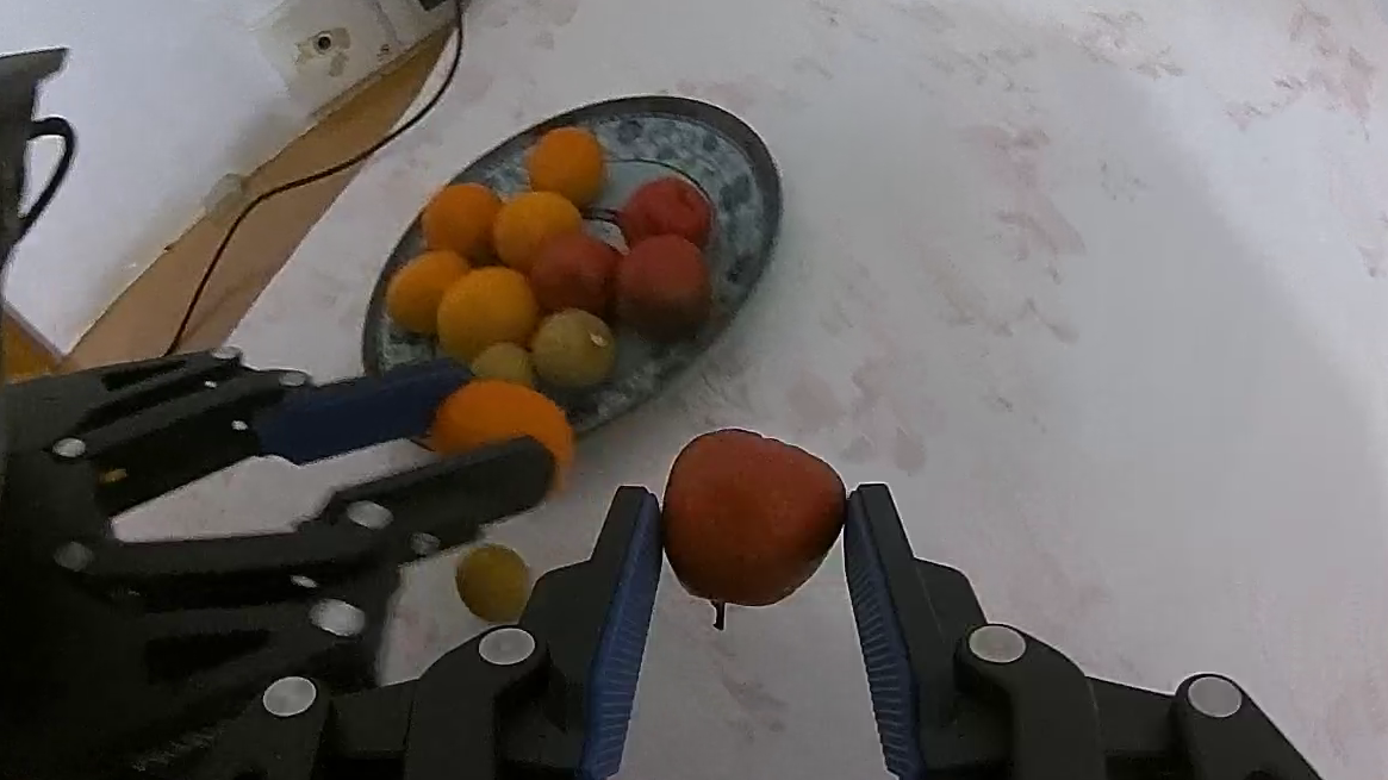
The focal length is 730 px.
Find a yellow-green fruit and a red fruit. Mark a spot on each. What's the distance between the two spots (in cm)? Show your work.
Yellow-green fruit: at (573, 349), depth ~ 22.4 cm
Red fruit: at (752, 510), depth ~ 11.0 cm
Offset across the image ~ 6.0 cm
Depth offset = 22.4 - 11.0 = 11.4 cm
Straight-line distance = sqrt(offset across the image**2 + depth offset**2) = sqrt(6.0**2 + 11.4**2) = 12.9 cm
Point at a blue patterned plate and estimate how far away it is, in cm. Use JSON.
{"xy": [646, 133], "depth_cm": 30.8}
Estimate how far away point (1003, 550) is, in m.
0.18
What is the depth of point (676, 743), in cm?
16.6
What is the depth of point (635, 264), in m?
0.23
